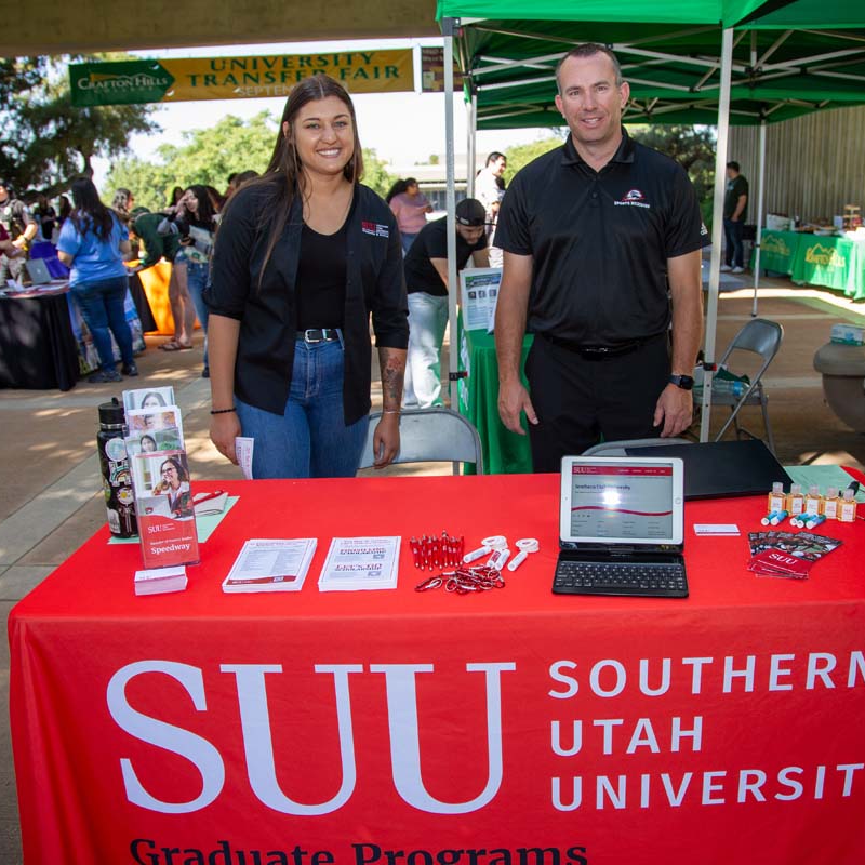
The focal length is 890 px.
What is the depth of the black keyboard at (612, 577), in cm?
171.3
